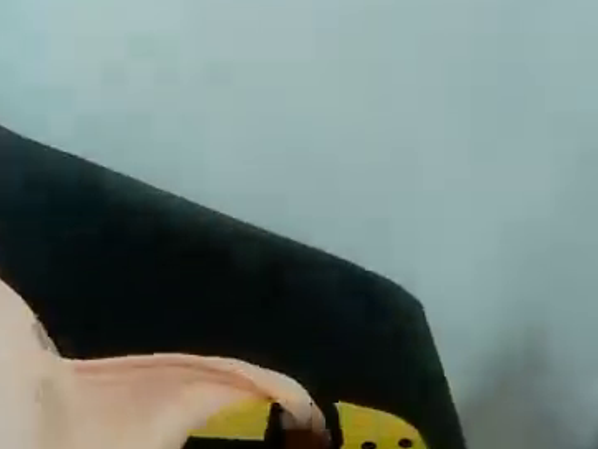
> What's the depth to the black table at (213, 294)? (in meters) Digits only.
0.255
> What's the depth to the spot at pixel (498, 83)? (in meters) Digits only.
0.303
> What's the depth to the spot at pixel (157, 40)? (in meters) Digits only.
0.343
